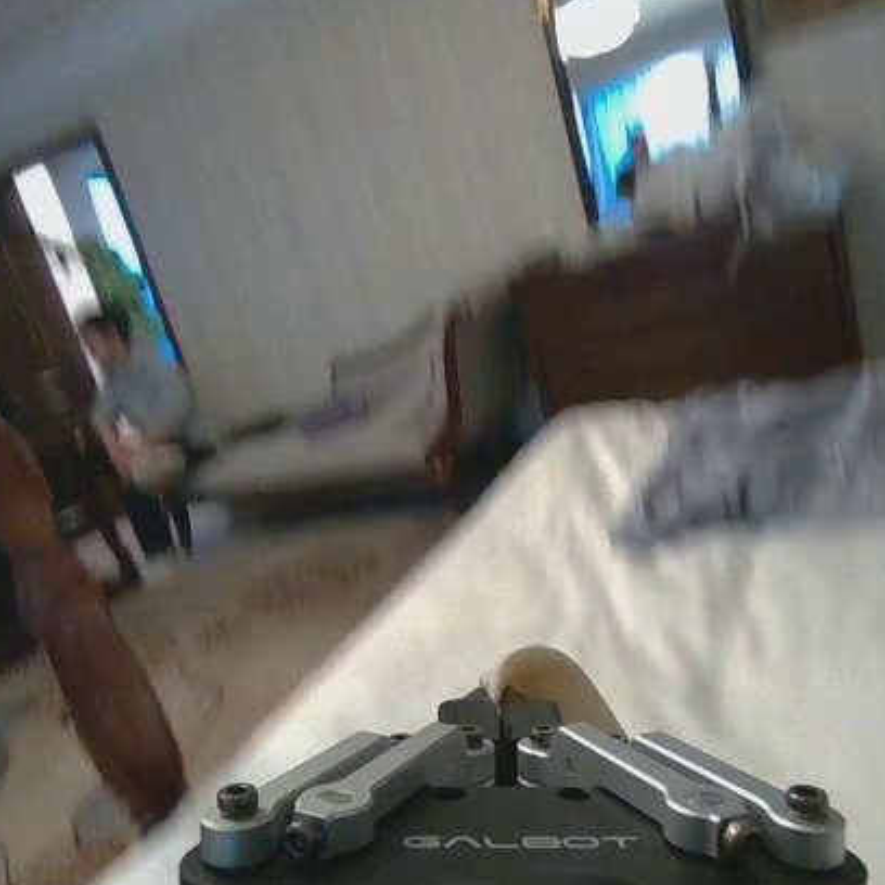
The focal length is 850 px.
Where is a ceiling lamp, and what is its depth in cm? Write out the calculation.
Position in the image: (597, 22)
Edge pixels: (556, 24), (636, 24)
Size in pixels = 636 - 556 = 80 px
Actual size: about 28.9 cm
Distance from the camera = focal length * actual size / size in pixels = 850 * 28.9 / 80 = 307.1 cm
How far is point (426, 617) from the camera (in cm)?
108.1
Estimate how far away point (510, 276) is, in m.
3.088
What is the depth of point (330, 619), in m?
2.789
